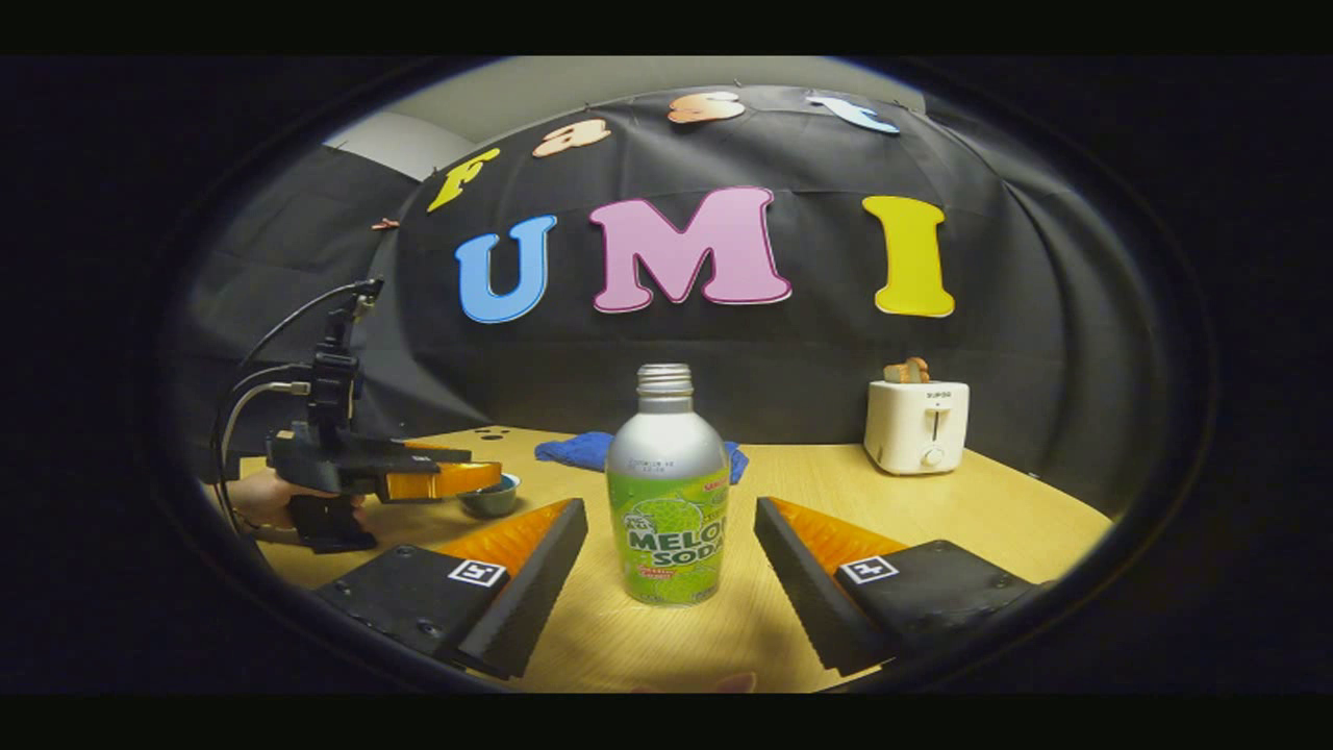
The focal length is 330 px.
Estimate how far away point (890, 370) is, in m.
0.402
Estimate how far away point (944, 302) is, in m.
0.398
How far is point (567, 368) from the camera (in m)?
0.641
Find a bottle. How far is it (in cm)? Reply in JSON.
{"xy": [669, 465], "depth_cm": 14.3}
